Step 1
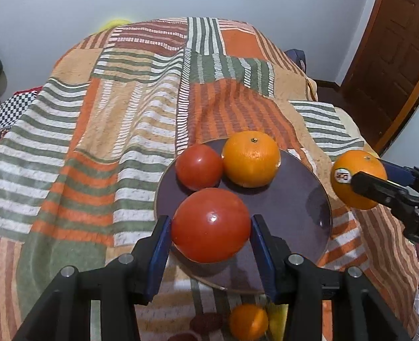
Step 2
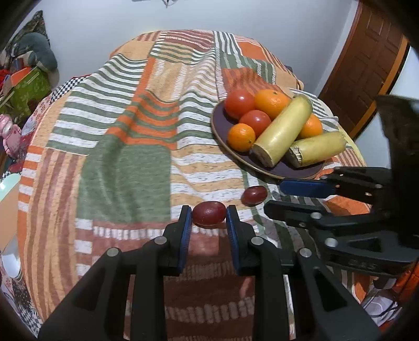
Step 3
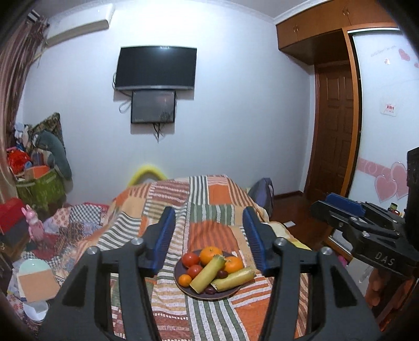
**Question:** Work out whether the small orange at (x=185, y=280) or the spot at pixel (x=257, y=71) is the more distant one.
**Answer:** spot at pixel (x=257, y=71)

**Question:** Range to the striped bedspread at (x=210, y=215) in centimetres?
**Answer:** 64.4

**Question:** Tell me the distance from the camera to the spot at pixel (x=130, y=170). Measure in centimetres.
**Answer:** 137.7

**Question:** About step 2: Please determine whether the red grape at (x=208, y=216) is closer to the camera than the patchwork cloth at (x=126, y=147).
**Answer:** yep

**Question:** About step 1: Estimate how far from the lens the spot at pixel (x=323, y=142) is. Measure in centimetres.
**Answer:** 30.0

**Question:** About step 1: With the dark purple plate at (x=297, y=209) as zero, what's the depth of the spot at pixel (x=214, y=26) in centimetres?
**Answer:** 30.0

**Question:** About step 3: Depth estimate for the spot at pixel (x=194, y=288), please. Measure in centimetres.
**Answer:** 29.2

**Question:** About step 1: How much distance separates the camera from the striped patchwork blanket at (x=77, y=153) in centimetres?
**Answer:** 21.2

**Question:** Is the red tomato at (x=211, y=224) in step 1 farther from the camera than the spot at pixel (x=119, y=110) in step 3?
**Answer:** nope

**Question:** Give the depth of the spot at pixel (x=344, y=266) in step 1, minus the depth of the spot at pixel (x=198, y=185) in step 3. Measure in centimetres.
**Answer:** -68.2

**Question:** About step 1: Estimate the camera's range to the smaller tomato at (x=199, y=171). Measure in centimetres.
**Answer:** 19.6

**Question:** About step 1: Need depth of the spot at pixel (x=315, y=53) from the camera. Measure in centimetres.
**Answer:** 143.3

